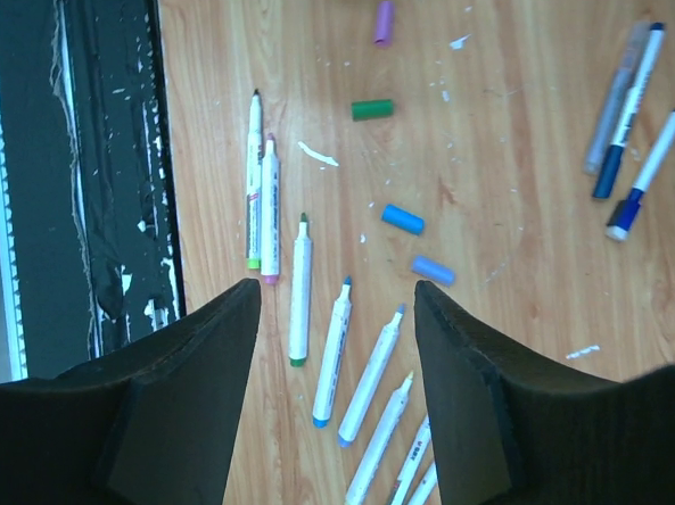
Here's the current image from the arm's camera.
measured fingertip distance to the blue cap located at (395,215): 18.3cm
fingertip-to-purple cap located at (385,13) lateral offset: right 2.9cm
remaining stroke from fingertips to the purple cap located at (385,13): 25.7cm
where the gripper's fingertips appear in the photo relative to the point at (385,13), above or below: below
